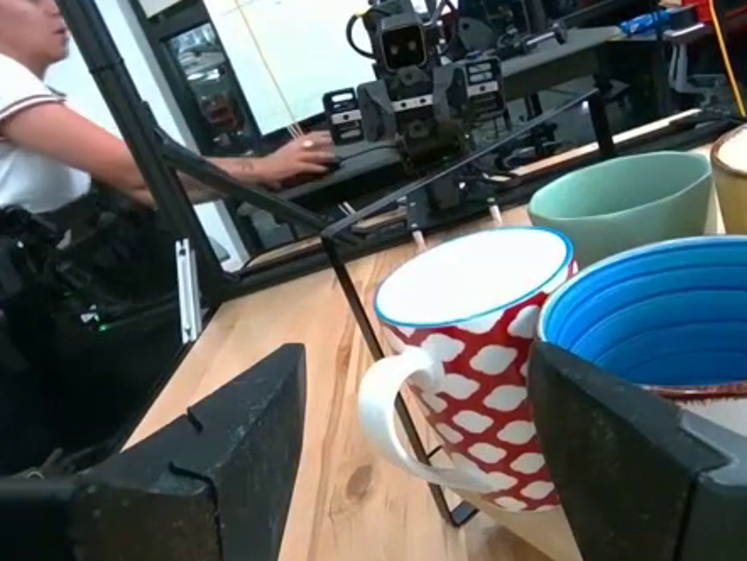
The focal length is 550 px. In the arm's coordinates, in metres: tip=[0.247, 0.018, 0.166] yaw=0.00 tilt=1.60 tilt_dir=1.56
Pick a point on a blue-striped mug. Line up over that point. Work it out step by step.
Blue-striped mug: at (727, 318)
Where the gripper would land: below the picture
Error right in the picture ~ 0.097 m
Error up in the picture ~ 0.073 m
Picture right, in the arm's axes = (cos(yaw), sin(yaw)) = (cos(0.00), sin(0.00)) = (1.000, 0.000)
Picture up, in the arm's axes = (-sin(yaw), cos(yaw)) = (0.000, 1.000)
Move = error right * picture right + error up * picture up = 0.097 * (1.000, 0.000) + 0.073 * (0.000, 1.000) = (0.097, 0.073) m
Target = tip + move = (0.247, 0.018) + (0.097, 0.073) = (0.344, 0.091) m
Length of the move = sqrt(0.097**2 + 0.073**2) = 0.121 m
Already lined up (within 0.02 m)? 0.121 >= 0.02, so no
